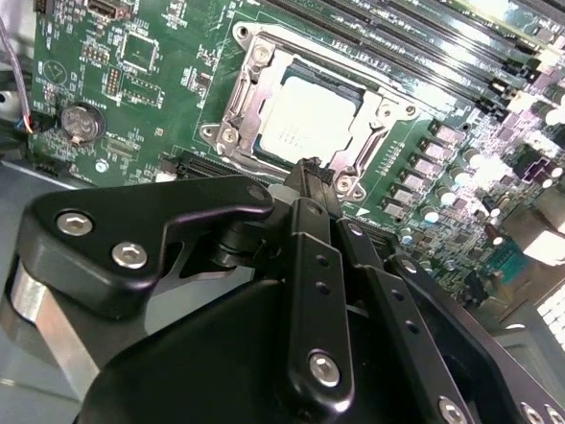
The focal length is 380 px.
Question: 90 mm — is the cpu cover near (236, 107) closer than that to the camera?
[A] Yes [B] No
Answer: B

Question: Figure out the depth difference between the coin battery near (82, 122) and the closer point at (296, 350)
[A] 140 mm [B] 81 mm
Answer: A

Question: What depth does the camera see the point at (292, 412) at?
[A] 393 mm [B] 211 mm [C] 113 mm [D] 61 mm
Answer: D

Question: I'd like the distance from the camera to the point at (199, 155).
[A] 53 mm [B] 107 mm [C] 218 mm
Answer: C

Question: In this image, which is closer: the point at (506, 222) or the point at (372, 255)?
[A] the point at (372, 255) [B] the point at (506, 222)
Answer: A

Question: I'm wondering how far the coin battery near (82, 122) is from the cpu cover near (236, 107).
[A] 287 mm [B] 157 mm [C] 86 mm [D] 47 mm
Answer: C

